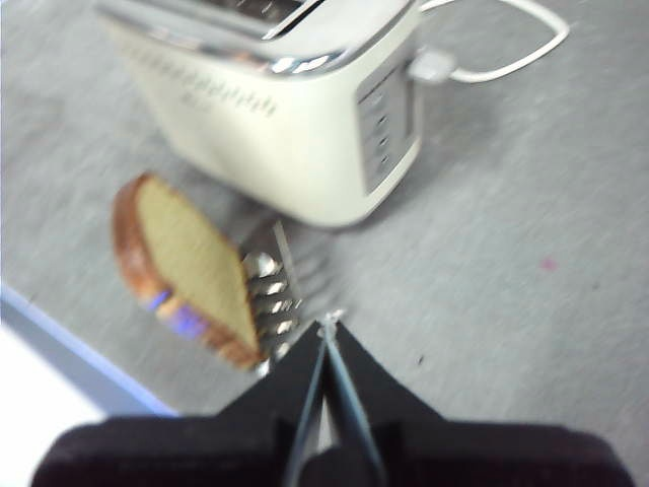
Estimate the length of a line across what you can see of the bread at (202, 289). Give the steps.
Real size ≈ 14.2 cm
Opposite edges: (115, 199), (259, 348)
Size in the image = √((259 - 115)² + (348 - 199)²) = 207 px
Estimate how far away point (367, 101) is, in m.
0.31
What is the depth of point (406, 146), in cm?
39.5
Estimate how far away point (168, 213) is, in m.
0.30
